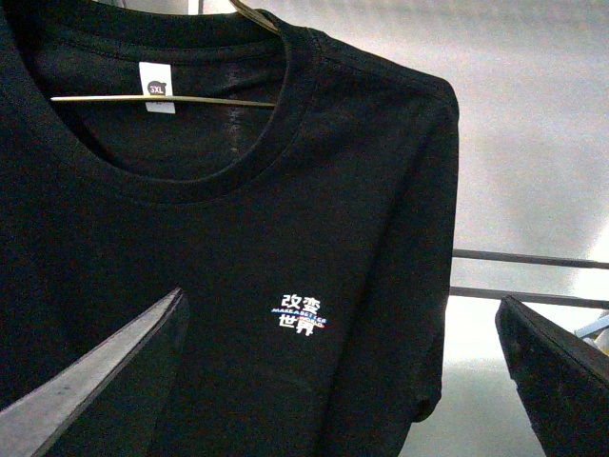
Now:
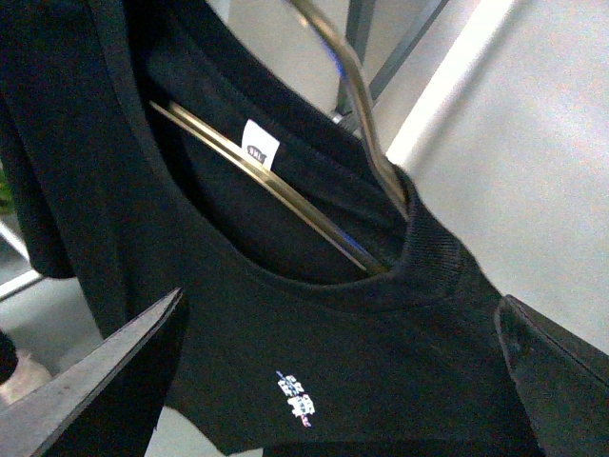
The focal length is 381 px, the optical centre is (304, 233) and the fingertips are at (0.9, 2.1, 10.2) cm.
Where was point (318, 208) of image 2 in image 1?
[222, 97]
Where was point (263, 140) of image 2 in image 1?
[157, 71]
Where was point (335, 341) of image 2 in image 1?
[293, 200]
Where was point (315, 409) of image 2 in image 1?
[321, 305]
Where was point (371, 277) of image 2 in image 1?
[275, 105]
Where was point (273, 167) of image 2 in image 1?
[174, 90]
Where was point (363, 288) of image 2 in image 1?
[274, 122]
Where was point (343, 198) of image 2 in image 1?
[237, 76]
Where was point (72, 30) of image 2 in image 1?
out of view
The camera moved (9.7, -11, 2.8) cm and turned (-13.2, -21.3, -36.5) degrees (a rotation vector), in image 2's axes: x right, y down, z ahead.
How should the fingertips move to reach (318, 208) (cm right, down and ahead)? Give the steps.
In image 1: (222, 97)
Lens distortion: small
With the camera's turn undone = (222, 97) rotated by (13.2, 21.3, 36.5) degrees = (499, 6)
Disparity in y = 6 - 208 = -202 px
Pixels from centre = 6 - 233 = -227 px
Depth = (focal length × move down - pixels from centre × move ahead) / disparity = (381 × (-11) - (-227) × 2.8) / (-202) = (-4191 - (-635.6)) / (-202) = -3555.4 / (-202) = 17.6 cm
Right of the camera = (x - centre x) × depth / focal length = (318 - 304) × 17.6 / 381 = 0.6 cm
Down from the camera = (y - centre y) × depth / focal length = (208 - 233) × 17.6 / 381 = -1.2 cm
Offset = (right, down, depth) - fingertips = (0.6, -1.2, 17.6) - (0.9, 2.1, 10.2) = (-0.3, -3.3, 7.4) cm
Between the fingers? no
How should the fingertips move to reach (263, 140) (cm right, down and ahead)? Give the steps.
In image 1: (157, 71)
Lens distortion: small
With the camera's turn undone = (157, 71) rotated by (13.2, 21.3, 36.5) degrees = (455, -57)
Disparity in y = -57 - 140 = -197 px
Pixels from centre = -57 - 233 = -290 px
Depth = (focal length × move down - pixels from centre × move ahead) / disparity = (381 × (-11) - (-290) × 2.8) / (-197) = (-4191 - (-812)) / (-197) = -3379 / (-197) = 17.2 cm
Right of the camera = (x - centre x) × depth / focal length = (263 - 304) × 17.2 / 381 = -1.9 cm
Down from the camera = (y - centre y) × depth / focal length = (140 - 233) × 17.2 / 381 = -4.2 cm
Offset = (right, down, depth) - fingertips = (-1.9, -4.2, 17.2) - (0.9, 2.1, 10.2) = (-2.8, -6.3, 7.0) cm
Between the fingers? no
